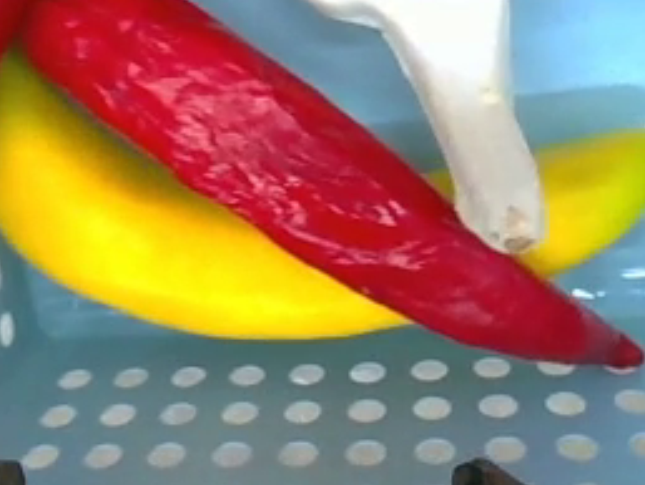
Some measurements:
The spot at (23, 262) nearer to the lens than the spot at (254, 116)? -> no
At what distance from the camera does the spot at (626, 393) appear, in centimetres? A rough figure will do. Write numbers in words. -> twenty-three centimetres
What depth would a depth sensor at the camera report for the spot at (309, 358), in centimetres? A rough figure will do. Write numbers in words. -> twenty-five centimetres
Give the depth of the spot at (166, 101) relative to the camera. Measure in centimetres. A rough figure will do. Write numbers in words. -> twenty centimetres
